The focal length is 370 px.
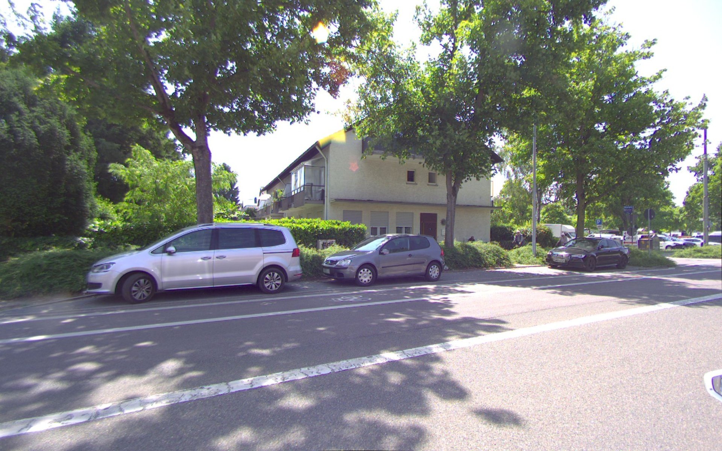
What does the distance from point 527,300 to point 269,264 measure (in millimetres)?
6029

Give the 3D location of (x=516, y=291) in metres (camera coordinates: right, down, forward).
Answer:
(3.86, 1.52, 9.35)

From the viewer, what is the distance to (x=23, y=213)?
11726mm

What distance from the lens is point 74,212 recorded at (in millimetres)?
13154

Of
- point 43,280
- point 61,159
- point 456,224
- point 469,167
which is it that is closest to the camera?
point 43,280

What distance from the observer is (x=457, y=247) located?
16.2 metres

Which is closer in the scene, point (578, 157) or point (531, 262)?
point (531, 262)

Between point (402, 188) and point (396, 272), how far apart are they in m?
13.4

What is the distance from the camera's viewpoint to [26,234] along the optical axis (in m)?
12.2

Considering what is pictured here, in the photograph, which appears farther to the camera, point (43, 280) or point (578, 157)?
point (578, 157)

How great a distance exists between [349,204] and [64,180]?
544 inches

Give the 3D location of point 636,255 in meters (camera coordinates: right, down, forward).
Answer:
(14.82, 1.45, 20.16)

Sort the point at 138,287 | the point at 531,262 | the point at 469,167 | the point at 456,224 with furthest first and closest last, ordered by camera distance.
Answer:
1. the point at 456,224
2. the point at 531,262
3. the point at 469,167
4. the point at 138,287

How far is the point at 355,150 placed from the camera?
22870mm

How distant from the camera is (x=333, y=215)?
73.3 ft

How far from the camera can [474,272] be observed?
13.7 metres

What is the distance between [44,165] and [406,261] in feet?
40.0

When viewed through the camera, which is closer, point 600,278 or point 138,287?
point 138,287

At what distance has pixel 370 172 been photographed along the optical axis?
2324 centimetres

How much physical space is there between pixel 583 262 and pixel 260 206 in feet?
116

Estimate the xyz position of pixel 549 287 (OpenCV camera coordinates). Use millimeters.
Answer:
(4962, 1514, 9858)

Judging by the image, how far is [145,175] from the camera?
48.9 feet

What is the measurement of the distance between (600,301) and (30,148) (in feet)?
53.0
